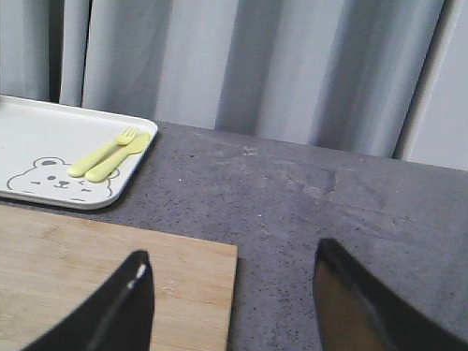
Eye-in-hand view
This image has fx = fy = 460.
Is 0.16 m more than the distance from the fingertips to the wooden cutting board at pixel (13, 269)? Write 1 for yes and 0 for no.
0
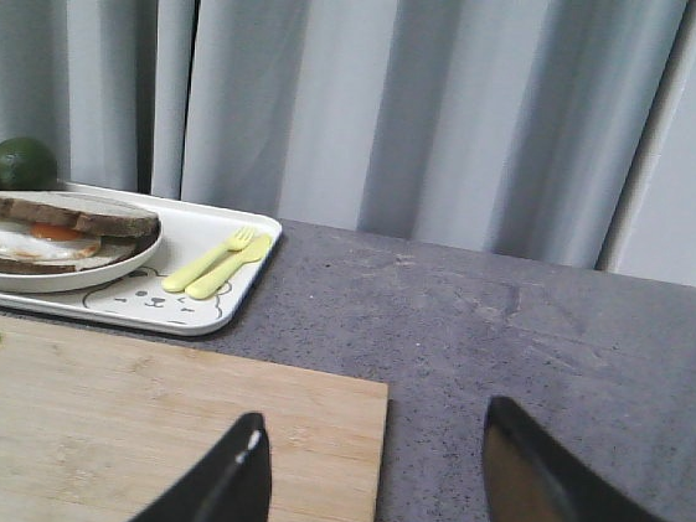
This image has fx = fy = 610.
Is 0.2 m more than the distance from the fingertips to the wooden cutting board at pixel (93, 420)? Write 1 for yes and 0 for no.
0
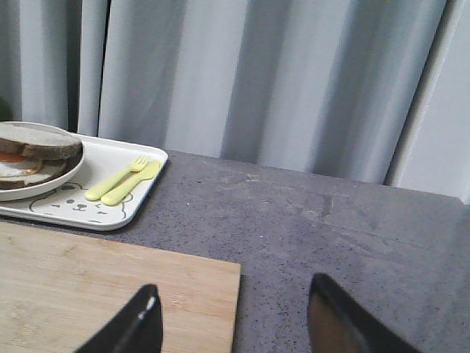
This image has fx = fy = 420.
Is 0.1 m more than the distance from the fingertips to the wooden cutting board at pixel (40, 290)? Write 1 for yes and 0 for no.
0
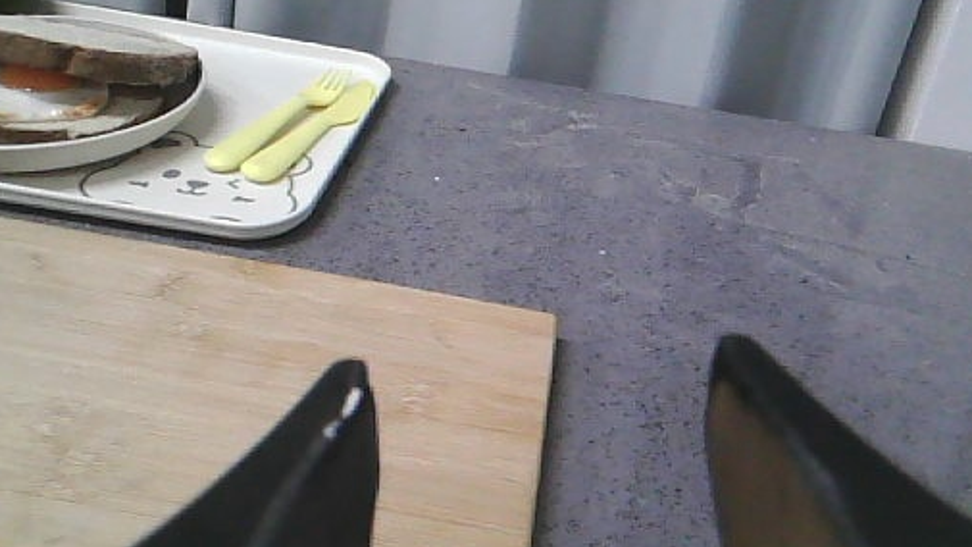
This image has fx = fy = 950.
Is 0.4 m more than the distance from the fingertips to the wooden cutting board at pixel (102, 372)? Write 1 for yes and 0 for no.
1
